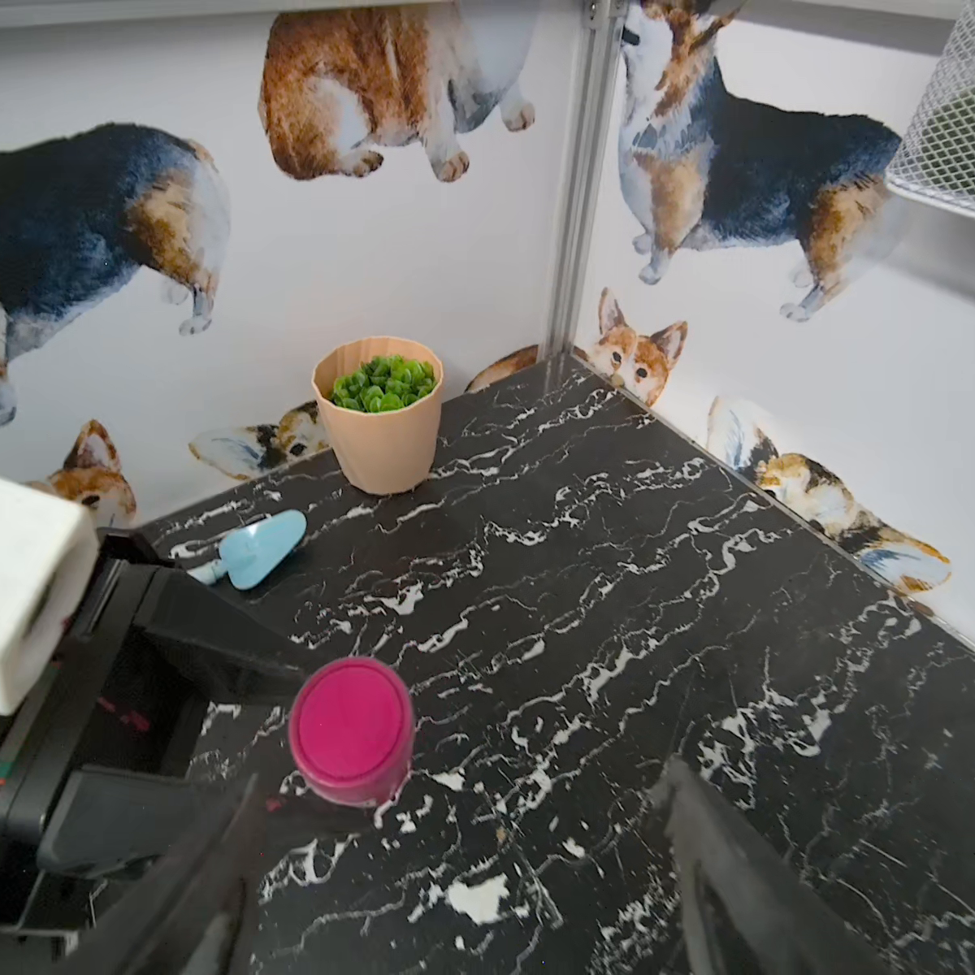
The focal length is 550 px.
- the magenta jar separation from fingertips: 64 millimetres
